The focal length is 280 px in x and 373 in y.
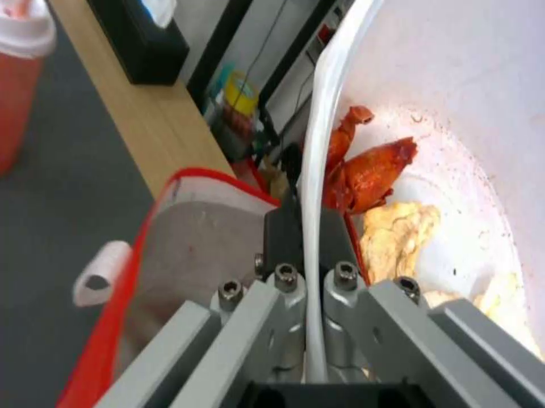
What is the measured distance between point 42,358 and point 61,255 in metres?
0.104

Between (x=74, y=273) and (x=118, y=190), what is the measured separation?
0.130m

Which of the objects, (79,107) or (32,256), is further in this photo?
(79,107)

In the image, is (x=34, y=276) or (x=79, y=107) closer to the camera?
(x=34, y=276)

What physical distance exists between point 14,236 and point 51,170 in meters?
0.091

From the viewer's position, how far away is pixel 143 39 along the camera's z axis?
55.9 centimetres

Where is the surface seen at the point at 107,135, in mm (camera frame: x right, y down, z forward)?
(-304, -93, 503)

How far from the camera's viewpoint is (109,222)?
17.67 inches

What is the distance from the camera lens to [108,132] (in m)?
0.506

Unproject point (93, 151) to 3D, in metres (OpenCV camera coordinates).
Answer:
(-0.312, -0.068, 0.476)

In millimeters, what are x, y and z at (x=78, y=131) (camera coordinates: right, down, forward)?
(-335, -93, 471)

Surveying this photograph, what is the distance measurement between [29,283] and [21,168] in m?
0.133

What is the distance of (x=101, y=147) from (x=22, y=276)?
200 millimetres

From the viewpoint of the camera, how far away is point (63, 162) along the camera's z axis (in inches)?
17.19

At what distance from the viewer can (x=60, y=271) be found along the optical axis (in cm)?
38.1

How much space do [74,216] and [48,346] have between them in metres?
0.143

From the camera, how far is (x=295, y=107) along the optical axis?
1.640m

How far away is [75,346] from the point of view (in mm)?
361

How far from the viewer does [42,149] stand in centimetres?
42.3

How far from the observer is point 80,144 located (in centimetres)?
46.5
